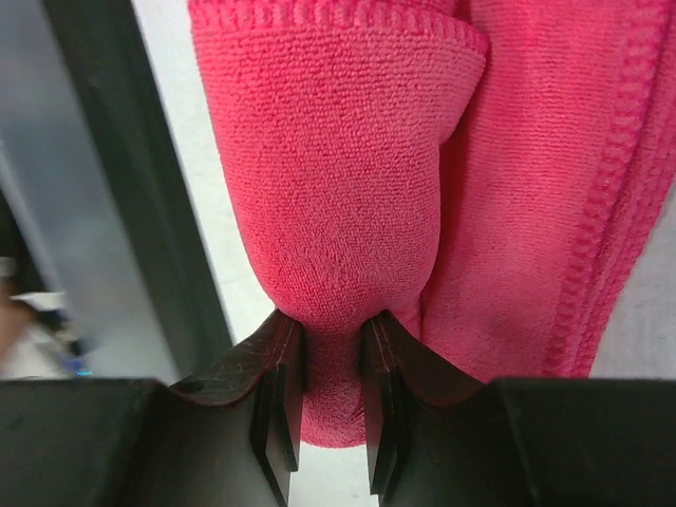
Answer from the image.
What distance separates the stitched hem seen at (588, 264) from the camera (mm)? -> 106
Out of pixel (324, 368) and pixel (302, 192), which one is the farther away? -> pixel (324, 368)
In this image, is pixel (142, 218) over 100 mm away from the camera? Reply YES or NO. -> YES
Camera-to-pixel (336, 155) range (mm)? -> 90
